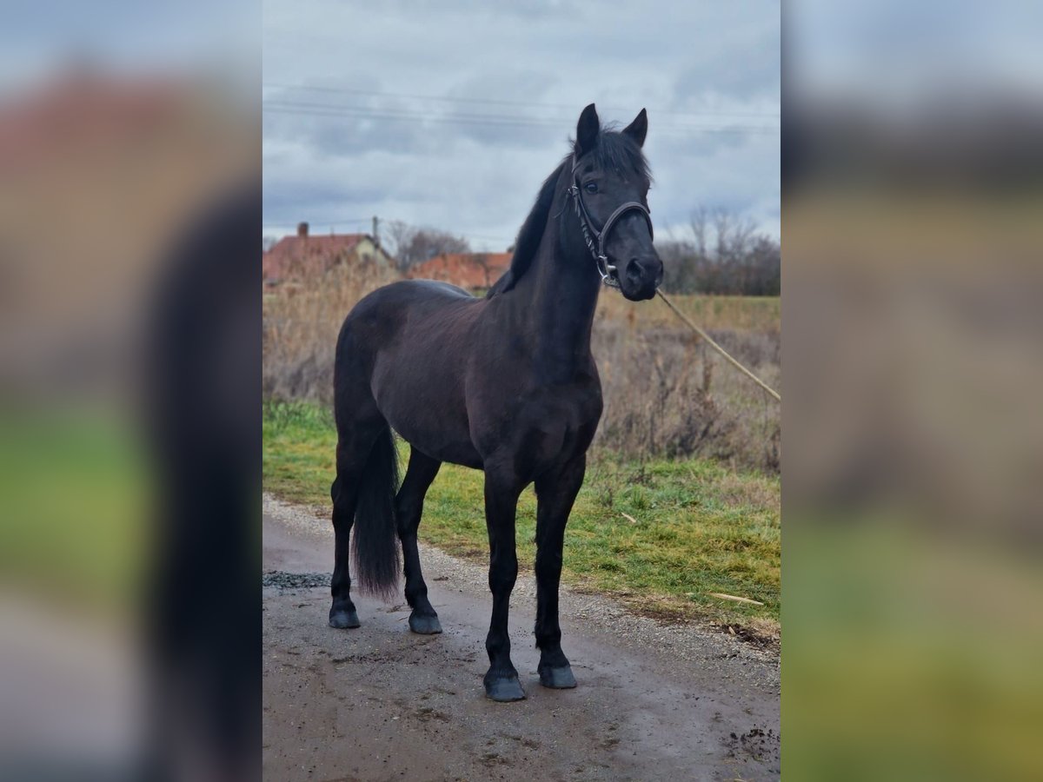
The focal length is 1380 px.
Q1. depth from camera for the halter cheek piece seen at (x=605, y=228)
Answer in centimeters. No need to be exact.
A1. 458 centimeters or so.

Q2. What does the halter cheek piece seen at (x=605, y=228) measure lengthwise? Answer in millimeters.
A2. Around 459 millimeters, longest side.

